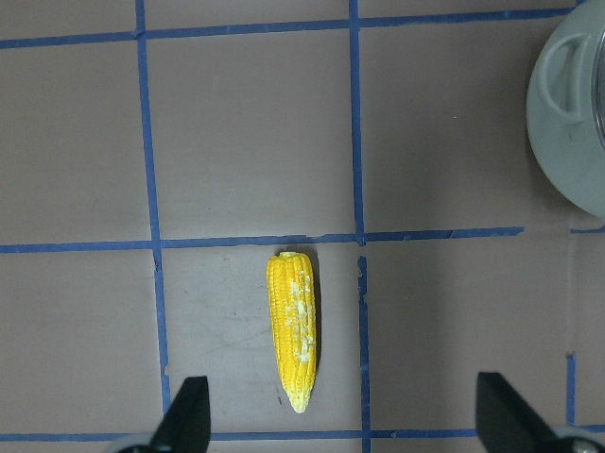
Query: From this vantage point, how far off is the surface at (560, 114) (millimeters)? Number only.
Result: 369
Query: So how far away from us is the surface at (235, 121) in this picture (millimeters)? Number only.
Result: 501
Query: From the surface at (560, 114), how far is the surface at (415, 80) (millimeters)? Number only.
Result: 166
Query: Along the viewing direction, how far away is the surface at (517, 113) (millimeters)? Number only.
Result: 488
